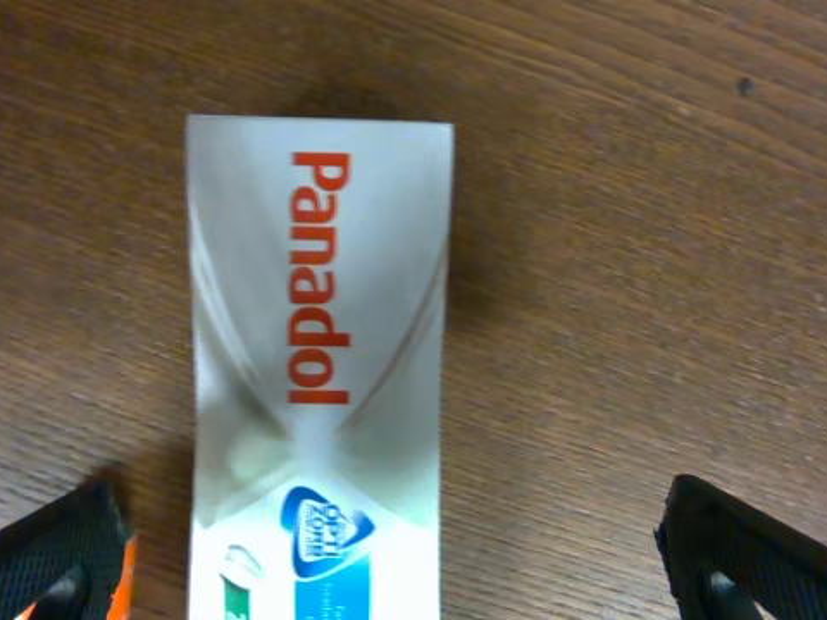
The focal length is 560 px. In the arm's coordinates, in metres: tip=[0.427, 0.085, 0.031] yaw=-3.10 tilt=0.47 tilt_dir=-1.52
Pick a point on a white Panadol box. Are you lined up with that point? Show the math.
White Panadol box: pixel (317, 190)
Where the gripper would land: (393, 488)
Gap right in the picture ≈ -0.015 m
Gap up in the picture ≈ 0.057 m
Picture right, in the arm's axes = (cos(yaw), sin(yaw)) = (cos(-3.10), sin(-3.10)) = (-0.999, -0.042)
Picture up, in the arm's axes = (-sin(yaw), cos(yaw)) = (0.042, -0.999)
Move = gap right · picture right + gap up · picture up = -0.015 · (-0.999, -0.042) + 0.057 · (0.042, -0.999) = (0.017, -0.056) m
Goal = tip + move = (0.427, 0.085) + (0.017, -0.056) = (0.444, 0.029) m
Length of the move = √(0.017² + (-0.056)²) = 0.059 m
Lined up (within 0.02 m)? 0.059 ≥ 0.02, so no
